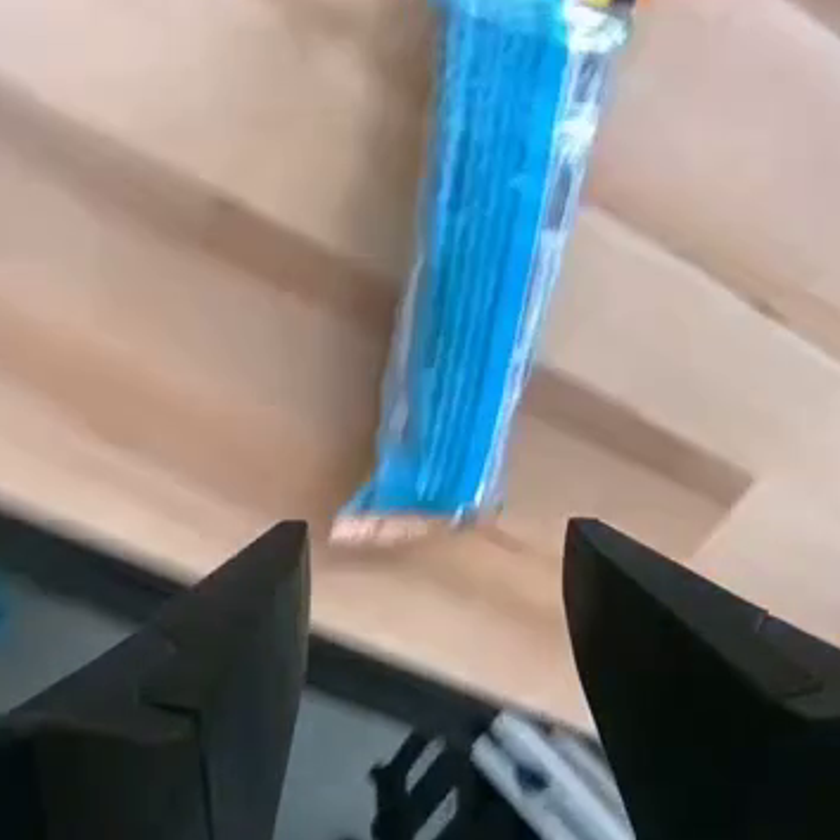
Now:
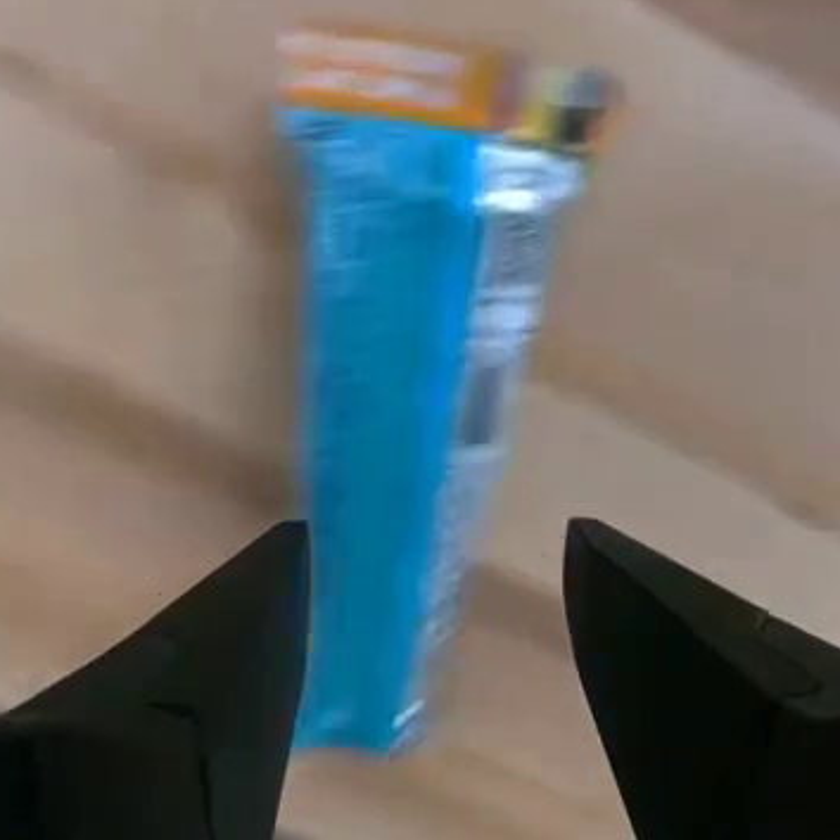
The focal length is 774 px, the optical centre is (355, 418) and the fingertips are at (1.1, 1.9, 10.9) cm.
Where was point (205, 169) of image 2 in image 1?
[345, 22]
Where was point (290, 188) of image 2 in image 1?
[419, 36]
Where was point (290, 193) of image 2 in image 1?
[419, 41]
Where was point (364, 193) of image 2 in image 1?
[485, 25]
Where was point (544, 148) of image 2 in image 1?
[601, 10]
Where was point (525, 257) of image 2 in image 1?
[591, 91]
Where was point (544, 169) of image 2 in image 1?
[603, 23]
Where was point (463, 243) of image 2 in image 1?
[561, 68]
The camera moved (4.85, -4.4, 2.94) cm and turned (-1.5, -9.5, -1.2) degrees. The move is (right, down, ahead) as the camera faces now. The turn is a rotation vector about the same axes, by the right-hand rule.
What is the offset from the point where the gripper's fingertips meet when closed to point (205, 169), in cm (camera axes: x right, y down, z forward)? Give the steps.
Same point in image 1: (345, 22)
Lens distortion: small
Without the rotation = (345, 22) rotated by (1.5, 9.5, 1.2) degrees = (484, -8)
Parallax in x = 484 − 205 = 279 px
Pixels from centre = 484 − 355 = 129 px
Depth = (focal length × move right − pixels from centre × move ahead) ÷ parallax = (774 × 4.85 − 129 × 2.94) ÷ 279 = (3753.9 − 379.26) ÷ 279 = 3374.64 ÷ 279 = 12.1 cm
Right of the camera = (x − centre x) × depth ÷ focal length = (205 − 355) × 12.1 ÷ 774 = -2.3 cm
Down from the camera = (y − centre y) × depth ÷ focal length = (169 − 418) × 12.1 ÷ 774 = -3.9 cm
Offset = (right, down, depth) − fingertips = (-2.3, -3.9, 12.1) − (1.1, 1.9, 10.9) = (-3.4, -5.8, 1.2) cm
Would the fingertips close on that exact spot? no
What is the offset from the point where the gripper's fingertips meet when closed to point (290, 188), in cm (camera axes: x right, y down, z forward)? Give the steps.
Same point in image 1: (419, 36)
Lens distortion: small
Without the rotation = (419, 36) rotated by (1.5, 9.5, 1.2) degrees = (562, 2)
Parallax in x = 562 − 290 = 272 px
Pixels from centre = 562 − 355 = 207 px
Depth = (focal length × move right − pixels from centre × move ahead) ÷ parallax = (774 × 4.85 − 207 × 2.94) ÷ 272 = (3753.9 − 608.58) ÷ 272 = 3145.32 ÷ 272 = 11.6 cm
Right of the camera = (x − centre x) × depth ÷ focal length = (290 − 355) × 11.6 ÷ 774 = -1.0 cm
Down from the camera = (y − centre y) × depth ÷ focal length = (188 − 418) × 11.6 ÷ 774 = -3.4 cm
Offset = (right, down, depth) − fingertips = (-1.0, -3.4, 11.6) − (1.1, 1.9, 10.9) = (-2.1, -5.3, 0.7) cm
Would the fingertips close on that exact spot? no
